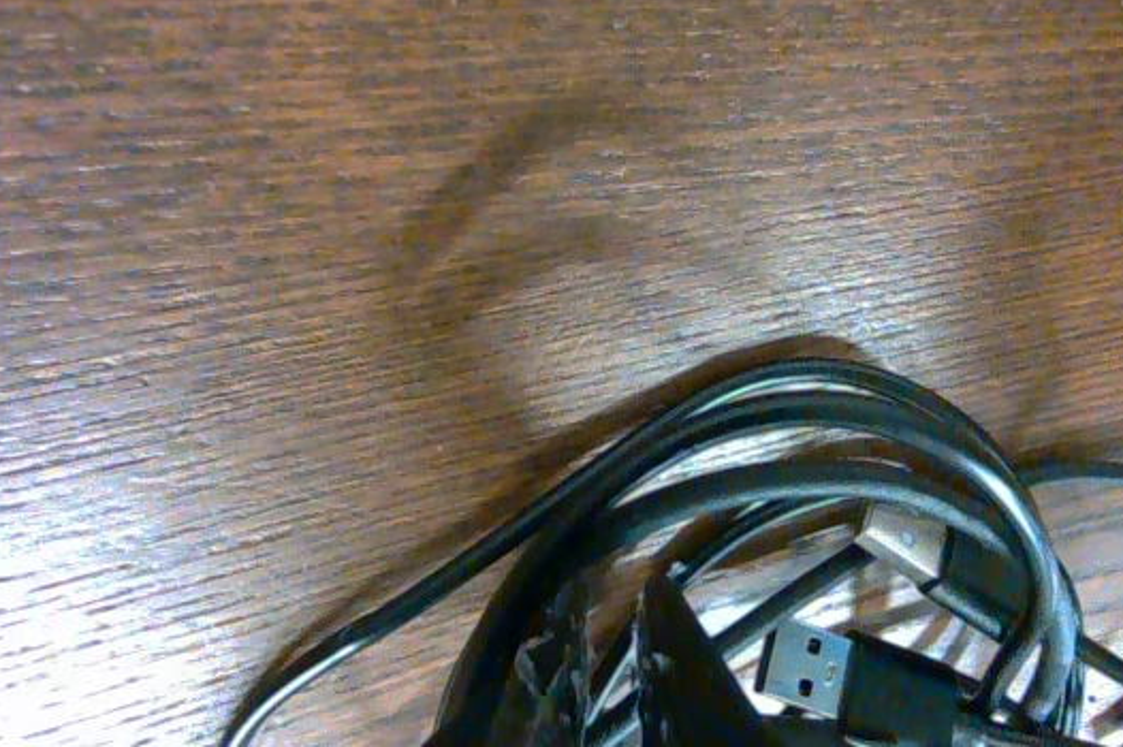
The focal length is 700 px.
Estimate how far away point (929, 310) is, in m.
0.10
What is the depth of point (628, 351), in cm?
8.9
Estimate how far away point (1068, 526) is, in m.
0.13
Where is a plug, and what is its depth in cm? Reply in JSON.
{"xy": [850, 679], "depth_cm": 11.1}
